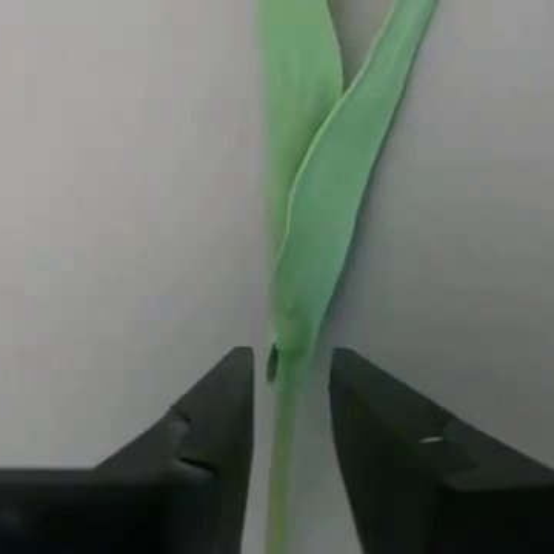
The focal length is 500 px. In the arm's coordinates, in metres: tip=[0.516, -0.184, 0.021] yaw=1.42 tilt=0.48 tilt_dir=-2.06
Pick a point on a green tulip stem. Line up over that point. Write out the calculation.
Green tulip stem: pixel (296, 245)
Where the gripper would land: (310, 352)
Gap right in the image ~ -0.004 m
Gap up in the image ~ 0.025 m
Image right, in the arm's axes = (cos(yaw), sin(yaw)) = (cos(1.42), sin(1.42)) = (0.150, 0.989)
Image up, in the arm's axes = (-sin(yaw), cos(yaw)) = (-0.989, 0.150)
Move = gap right * image right + gap up * image up = -0.004 * (0.150, 0.989) + 0.025 * (-0.989, 0.150) = (-0.025, 0.000) m
Goal = tip + move = (0.516, -0.184) + (-0.025, 0.000) = (0.491, -0.184) m
Distance to move = sqrt((-0.025)**2 + 0.000**2) = 0.025 m
Lined up before the move (within 0.02 m)? 0.025 >= 0.02, so no
